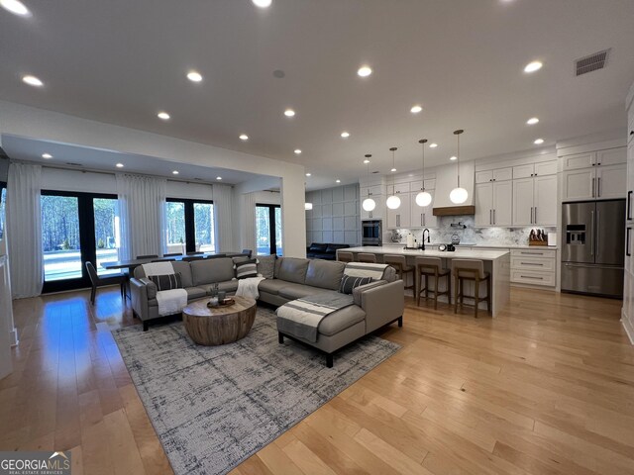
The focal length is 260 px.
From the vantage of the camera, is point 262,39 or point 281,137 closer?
point 262,39

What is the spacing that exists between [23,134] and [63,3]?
2.53 m

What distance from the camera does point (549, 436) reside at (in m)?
1.75

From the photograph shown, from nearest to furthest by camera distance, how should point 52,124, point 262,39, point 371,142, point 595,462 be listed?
point 595,462 → point 262,39 → point 52,124 → point 371,142

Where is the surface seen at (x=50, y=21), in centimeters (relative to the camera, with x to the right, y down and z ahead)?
(-208, -169, 202)

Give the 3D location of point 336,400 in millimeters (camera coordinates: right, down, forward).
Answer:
(162, 1366, 2164)

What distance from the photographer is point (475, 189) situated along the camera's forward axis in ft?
21.3

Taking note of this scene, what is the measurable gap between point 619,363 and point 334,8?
13.9 feet

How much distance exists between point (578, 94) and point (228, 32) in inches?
167

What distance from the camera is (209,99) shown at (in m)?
3.27

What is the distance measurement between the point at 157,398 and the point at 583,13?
15.4ft

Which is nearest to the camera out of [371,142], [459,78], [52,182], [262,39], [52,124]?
[262,39]

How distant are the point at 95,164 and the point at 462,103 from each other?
24.9ft

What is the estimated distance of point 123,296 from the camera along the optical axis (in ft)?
18.0

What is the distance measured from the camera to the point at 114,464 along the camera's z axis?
5.27 ft

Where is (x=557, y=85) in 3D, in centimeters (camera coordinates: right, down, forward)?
(286, -181, 307)

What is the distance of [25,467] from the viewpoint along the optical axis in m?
1.62

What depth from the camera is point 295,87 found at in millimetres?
3021

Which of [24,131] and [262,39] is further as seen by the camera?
[24,131]

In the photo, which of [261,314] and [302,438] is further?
[261,314]

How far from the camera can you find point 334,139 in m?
4.80

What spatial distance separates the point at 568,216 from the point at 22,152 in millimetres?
10865

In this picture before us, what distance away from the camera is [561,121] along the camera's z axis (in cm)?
415
